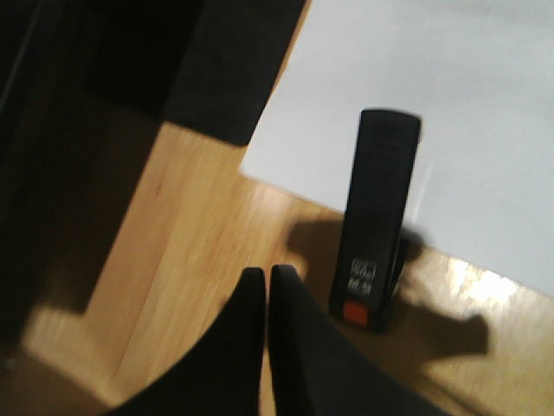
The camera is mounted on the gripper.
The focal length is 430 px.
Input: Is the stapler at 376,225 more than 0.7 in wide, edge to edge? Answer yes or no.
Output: Yes
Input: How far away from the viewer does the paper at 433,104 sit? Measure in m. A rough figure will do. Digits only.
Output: 0.30
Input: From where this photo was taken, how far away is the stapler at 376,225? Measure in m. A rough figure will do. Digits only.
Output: 0.24
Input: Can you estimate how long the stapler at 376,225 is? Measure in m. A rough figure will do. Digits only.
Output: 0.13
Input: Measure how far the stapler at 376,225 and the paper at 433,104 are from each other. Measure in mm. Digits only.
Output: 116
